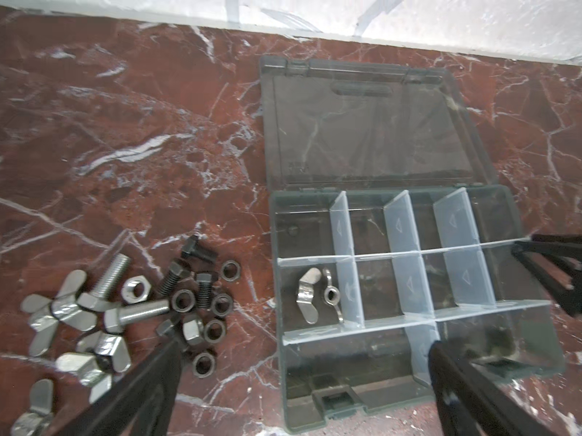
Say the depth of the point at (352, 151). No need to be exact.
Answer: 13 inches
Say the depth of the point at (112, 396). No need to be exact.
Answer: 3 inches
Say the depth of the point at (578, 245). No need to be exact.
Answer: 8 inches
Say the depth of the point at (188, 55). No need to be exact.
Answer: 13 inches
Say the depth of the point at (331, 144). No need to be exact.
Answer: 13 inches
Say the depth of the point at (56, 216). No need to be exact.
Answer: 11 inches
